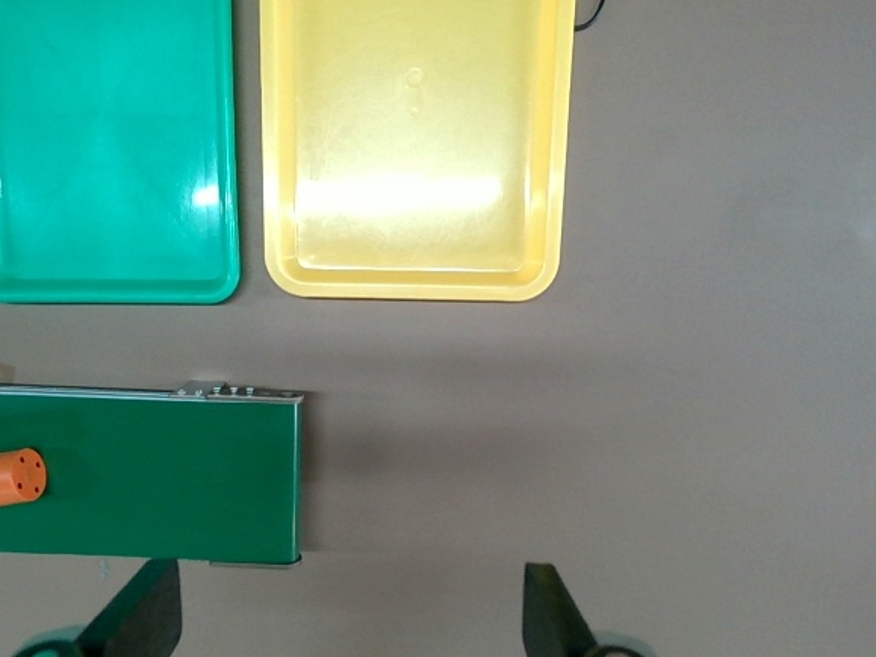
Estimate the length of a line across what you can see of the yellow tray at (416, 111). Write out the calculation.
Real size: about 26.4 cm
Opposite edges: (264, 149), (565, 149)
Apparent size = 565 - 264 = 301 px
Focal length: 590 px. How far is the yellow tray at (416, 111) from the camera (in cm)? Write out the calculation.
Distance from the camera = focal length * real size / apparent size = 590 * 26.4 / 301 = 51.7 cm
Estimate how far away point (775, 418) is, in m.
0.570
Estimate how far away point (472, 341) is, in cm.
56.0
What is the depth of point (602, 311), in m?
0.554
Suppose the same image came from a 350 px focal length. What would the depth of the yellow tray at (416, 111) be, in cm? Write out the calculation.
Distance from the camera = focal length * real size / apparent size = 350 * 26.4 / 301 = 30.7 cm
